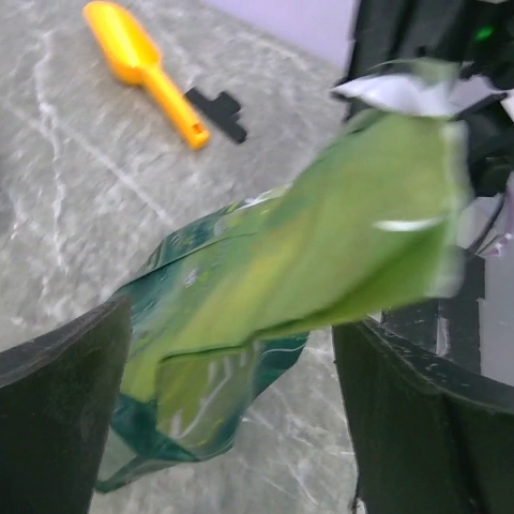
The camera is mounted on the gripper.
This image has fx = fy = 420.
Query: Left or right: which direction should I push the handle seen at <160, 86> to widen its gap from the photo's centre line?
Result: left
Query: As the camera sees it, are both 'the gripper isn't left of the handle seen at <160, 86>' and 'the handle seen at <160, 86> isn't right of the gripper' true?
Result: yes
